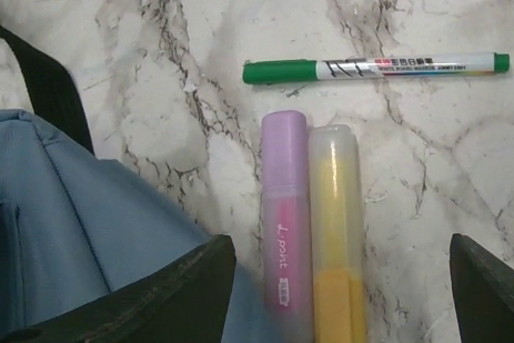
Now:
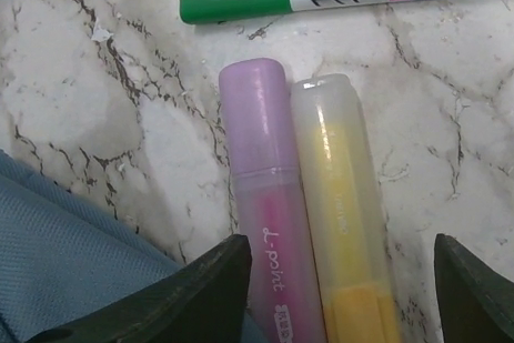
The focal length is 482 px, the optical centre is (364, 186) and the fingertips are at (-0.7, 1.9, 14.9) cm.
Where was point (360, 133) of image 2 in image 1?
[354, 167]
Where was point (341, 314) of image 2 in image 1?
[323, 289]
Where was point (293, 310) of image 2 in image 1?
[291, 282]
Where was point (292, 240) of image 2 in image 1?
[297, 234]
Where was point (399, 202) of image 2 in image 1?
[376, 217]
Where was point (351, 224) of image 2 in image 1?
[338, 228]
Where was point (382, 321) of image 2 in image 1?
[350, 297]
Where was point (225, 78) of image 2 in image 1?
[266, 122]
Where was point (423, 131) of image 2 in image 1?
[399, 169]
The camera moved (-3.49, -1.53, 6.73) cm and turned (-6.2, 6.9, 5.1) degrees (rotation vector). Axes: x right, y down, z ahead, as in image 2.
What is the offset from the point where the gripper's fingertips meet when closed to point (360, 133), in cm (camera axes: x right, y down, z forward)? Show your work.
Same point in image 1: (354, 167)
Lens distortion: small
Corrected for the turn = (354, 167) rotated by (6.2, -6.9, -5.1) degrees = (291, 117)
Disparity in x = 291 - 360 = -69 px
Pixels from centre = 291 - 364 = -73 px
Depth = (focal length * move right - pixels from centre * move ahead) / disparity = (482 * (-3.49) - (-73) * 6.73) / (-69) = (-1682.18 - (-491.29)) / (-69) = -1190.89 / (-69) = 17.3 cm
Right of the camera = (x - centre x) * depth / focal length = (360 - 364) * 17.3 / 482 = -0.1 cm
Down from the camera = (y - centre y) * depth / focal length = (133 - 186) * 17.3 / 482 = -1.9 cm
Offset = (right, down, depth) - fingertips = (-0.1, -1.9, 17.3) - (-0.7, 1.9, 14.9) = (0.6, -3.8, 2.4) cm
If I closed now, would that point be between the fingertips? no
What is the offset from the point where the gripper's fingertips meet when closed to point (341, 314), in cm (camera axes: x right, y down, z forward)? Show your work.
Same point in image 1: (323, 289)
Lens distortion: small
Corrected for the turn = (323, 289) rotated by (6.2, -6.9, -5.1) degrees = (272, 243)
Disparity in y = 243 - 314 = -71 px
Pixels from centre = 243 - 186 = 57 px
Depth = (focal length * move down - pixels from centre * move ahead) / disparity = (482 * (-1.53) - 57 * 6.73) / (-71) = (-737.46 - 383.61) / (-71) = -1121.07 / (-71) = 15.8 cm
Right of the camera = (x - centre x) * depth / focal length = (341 - 364) * 15.8 / 482 = -0.8 cm
Down from the camera = (y - centre y) * depth / focal length = (314 - 186) * 15.8 / 482 = 4.2 cm
Offset = (right, down, depth) - fingertips = (-0.8, 4.2, 15.8) - (-0.7, 1.9, 14.9) = (-0.1, 2.3, 0.9) cm
If I closed now, would that point be between the fingertips? no
